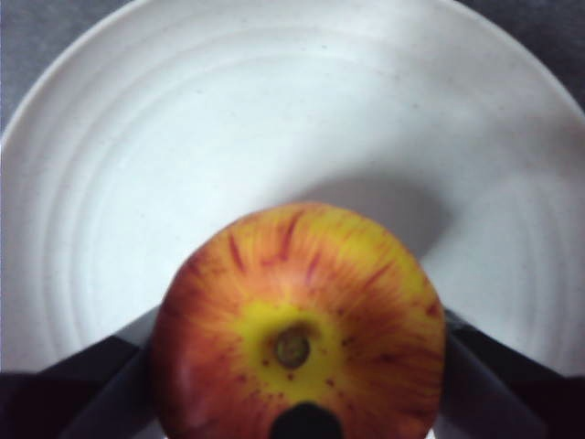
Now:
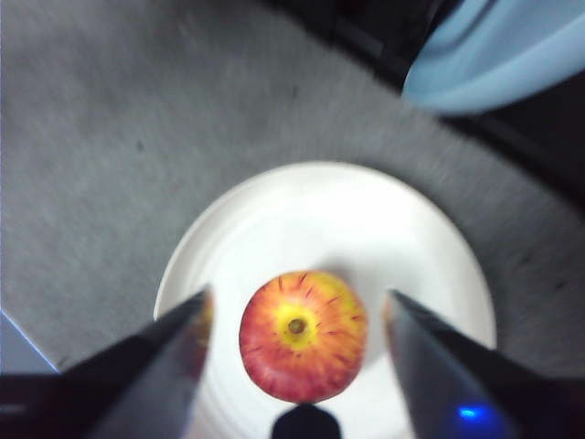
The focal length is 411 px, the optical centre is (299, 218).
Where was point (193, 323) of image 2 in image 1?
on the gripper
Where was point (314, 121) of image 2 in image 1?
out of view
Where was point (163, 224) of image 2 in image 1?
out of view
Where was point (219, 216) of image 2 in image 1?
[73, 99]
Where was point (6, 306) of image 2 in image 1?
out of view
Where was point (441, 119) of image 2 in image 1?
out of view
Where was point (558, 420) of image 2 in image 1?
on the gripper
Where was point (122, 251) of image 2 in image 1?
out of view
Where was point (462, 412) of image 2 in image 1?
on the gripper
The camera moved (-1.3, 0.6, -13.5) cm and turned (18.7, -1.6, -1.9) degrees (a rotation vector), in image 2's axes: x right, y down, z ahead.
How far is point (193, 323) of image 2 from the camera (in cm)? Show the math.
Match in image 1: it moves with the camera, so can't triangulate
Estimated depth ≈ 9.1 cm
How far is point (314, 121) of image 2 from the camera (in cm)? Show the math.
Match in image 1: out of view, so can't triangulate
Estimated depth ≈ 29.8 cm
